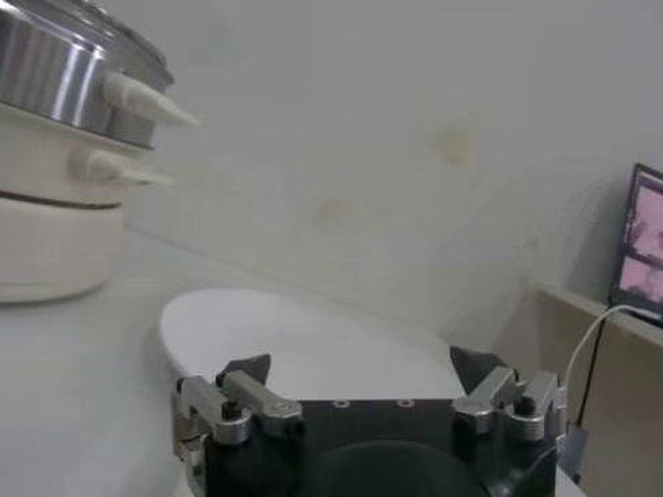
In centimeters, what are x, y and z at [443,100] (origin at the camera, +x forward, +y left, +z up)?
(76.9, -19.5, 25.6)

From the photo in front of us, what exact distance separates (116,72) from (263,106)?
1.337ft

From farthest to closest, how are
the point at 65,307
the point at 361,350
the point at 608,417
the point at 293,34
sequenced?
the point at 293,34 > the point at 608,417 > the point at 361,350 > the point at 65,307

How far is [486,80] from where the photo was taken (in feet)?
2.531

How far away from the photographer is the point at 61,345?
0.328 m

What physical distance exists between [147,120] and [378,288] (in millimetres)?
507

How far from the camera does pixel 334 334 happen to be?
1.739 ft

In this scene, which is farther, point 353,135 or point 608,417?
point 353,135

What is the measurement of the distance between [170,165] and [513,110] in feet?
1.967

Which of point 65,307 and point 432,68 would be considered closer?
point 65,307

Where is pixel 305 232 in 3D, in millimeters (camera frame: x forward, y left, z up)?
(777, 44, 27)

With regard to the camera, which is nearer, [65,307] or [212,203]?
[65,307]

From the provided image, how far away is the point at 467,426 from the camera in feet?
0.476

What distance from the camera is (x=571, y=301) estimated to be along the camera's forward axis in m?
0.720

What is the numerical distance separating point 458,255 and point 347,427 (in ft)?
2.313

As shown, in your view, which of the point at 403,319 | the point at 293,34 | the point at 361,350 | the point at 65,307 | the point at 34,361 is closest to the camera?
the point at 34,361

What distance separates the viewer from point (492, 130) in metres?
0.785

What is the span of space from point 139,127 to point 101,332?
0.179 metres

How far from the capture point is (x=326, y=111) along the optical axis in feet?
2.465

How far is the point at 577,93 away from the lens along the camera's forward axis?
79.0 cm

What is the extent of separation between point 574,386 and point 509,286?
0.788ft

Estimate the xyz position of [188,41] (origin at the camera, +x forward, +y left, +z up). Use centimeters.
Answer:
(71.3, 22.7, 32.8)

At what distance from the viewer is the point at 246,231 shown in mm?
766
